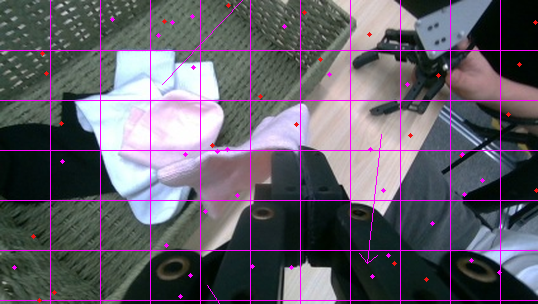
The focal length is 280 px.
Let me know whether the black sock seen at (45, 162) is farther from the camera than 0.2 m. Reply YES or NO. YES.
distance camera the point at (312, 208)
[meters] 0.079 m.
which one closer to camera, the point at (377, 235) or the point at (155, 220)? The point at (377, 235).
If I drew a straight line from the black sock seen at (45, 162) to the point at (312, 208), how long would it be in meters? 0.314 m.
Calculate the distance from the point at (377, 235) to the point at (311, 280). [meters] 0.295 m.
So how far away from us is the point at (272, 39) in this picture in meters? 0.404 m.
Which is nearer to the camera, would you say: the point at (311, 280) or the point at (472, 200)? The point at (311, 280).
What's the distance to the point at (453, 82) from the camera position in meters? 0.370 m.
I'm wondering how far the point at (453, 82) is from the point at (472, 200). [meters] 0.411 m.
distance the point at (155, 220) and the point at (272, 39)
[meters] 0.294 m.
